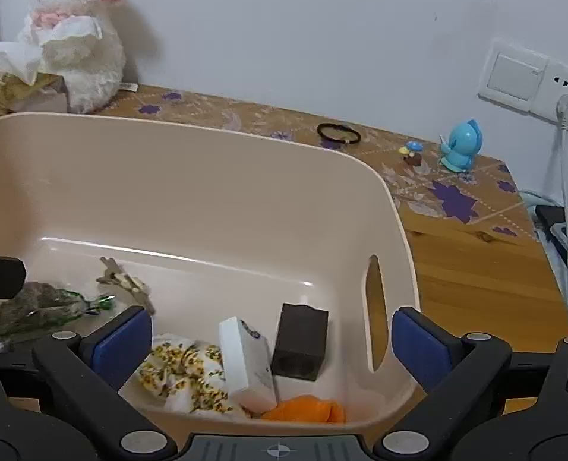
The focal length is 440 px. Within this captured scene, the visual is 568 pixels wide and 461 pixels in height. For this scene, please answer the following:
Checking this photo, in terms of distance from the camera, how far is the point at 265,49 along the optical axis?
57.6cm

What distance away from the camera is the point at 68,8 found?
1.519 ft

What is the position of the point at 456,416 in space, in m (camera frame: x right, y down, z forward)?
(0.029, 0.031, 0.065)

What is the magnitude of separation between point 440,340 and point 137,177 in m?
0.269

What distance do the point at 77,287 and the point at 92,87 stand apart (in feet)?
1.064

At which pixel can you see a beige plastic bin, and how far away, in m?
(174, 156), 0.307 m

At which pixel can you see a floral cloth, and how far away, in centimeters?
(186, 379), 25.6 centimeters

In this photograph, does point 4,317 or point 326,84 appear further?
point 326,84

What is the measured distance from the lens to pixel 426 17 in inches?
20.15

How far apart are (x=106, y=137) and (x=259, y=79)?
0.353m

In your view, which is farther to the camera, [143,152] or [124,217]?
[124,217]

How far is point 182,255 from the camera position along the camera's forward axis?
0.353m

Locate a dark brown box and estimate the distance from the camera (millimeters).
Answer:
(302,343), 278 millimeters

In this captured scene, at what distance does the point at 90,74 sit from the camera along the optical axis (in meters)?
0.519

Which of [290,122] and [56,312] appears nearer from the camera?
[56,312]

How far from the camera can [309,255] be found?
0.340m

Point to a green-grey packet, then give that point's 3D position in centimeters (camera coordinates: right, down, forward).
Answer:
(34,308), at (-16.7, 5.4, 26.1)

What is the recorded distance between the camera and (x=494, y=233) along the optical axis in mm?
461

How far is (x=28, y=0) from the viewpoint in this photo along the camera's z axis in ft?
1.516

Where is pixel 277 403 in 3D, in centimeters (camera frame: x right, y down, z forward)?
(-0.4, 11.0, 26.5)

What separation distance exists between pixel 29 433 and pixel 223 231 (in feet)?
0.942
